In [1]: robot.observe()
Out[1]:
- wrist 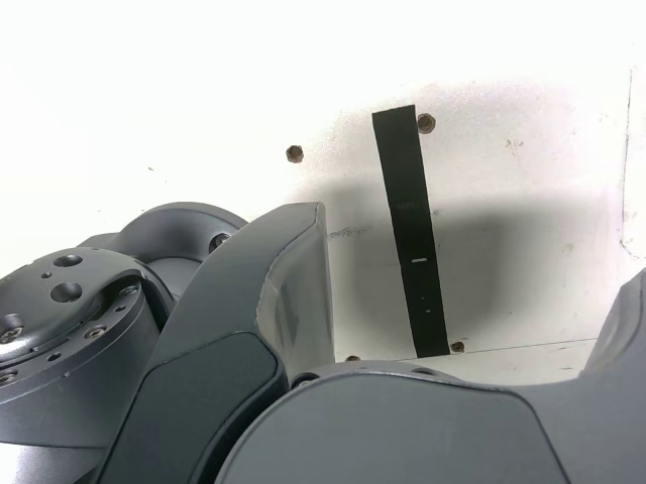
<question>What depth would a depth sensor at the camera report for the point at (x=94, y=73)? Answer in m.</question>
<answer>0.189 metres.</answer>
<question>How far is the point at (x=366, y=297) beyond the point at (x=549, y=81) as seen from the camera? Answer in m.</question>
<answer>0.058 metres.</answer>
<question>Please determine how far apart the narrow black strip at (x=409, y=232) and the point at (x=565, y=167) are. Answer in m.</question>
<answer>0.080 metres.</answer>
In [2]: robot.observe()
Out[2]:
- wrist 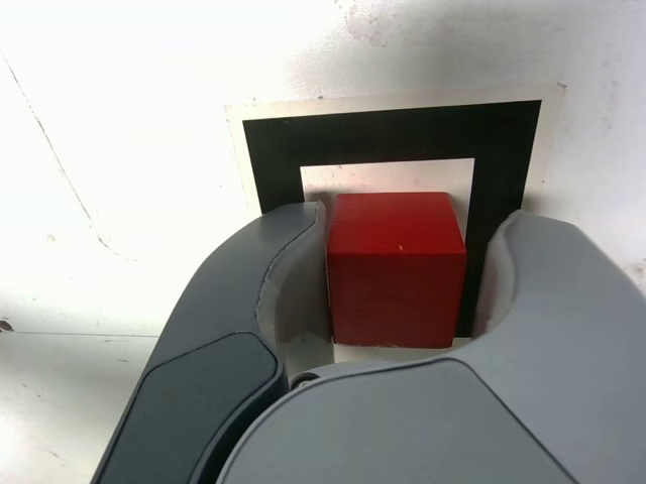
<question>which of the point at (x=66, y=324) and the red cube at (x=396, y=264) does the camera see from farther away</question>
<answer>The point at (x=66, y=324).</answer>
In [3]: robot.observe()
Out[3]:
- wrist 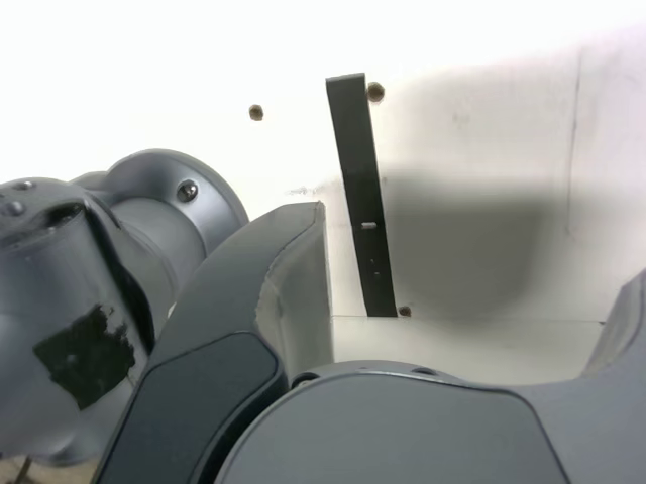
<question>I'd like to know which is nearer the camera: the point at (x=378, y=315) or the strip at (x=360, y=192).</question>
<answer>The strip at (x=360, y=192).</answer>
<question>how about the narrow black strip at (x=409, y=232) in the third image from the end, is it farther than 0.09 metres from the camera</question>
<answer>Yep.</answer>
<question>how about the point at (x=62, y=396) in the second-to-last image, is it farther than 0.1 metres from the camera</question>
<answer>Yep.</answer>
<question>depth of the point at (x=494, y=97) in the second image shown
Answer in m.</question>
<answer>0.123 metres.</answer>
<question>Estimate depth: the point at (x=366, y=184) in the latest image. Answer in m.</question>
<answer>0.216 metres.</answer>
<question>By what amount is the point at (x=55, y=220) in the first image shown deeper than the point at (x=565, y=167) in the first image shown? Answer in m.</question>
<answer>0.039 metres.</answer>
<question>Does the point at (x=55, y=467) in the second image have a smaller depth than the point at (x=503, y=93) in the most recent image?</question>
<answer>Nope.</answer>
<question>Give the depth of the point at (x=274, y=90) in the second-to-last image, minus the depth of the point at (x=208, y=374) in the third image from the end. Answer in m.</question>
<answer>0.062 metres.</answer>
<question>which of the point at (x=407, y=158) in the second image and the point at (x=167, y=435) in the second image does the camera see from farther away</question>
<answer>The point at (x=407, y=158) in the second image.</answer>
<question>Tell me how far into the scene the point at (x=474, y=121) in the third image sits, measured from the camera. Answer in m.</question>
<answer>0.187 metres.</answer>
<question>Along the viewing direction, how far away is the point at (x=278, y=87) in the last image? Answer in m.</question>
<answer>0.202 metres.</answer>
